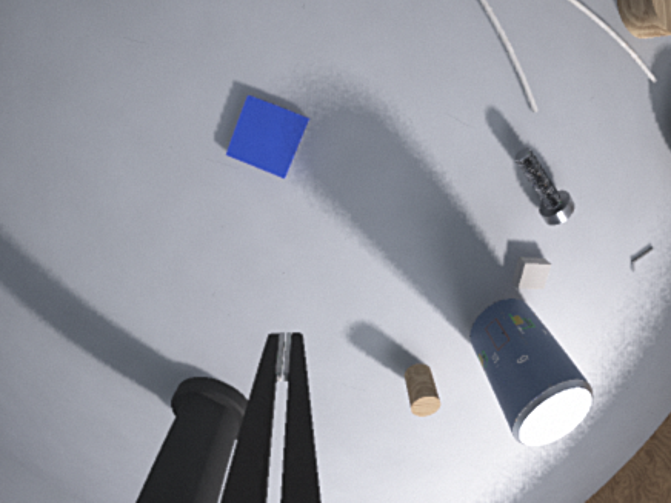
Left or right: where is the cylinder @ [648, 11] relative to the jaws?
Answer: Right
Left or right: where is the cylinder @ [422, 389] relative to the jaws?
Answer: Right
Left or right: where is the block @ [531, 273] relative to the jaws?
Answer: Right
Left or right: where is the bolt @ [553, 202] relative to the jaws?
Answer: Right
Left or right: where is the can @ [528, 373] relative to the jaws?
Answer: Right
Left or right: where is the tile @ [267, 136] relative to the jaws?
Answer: Left
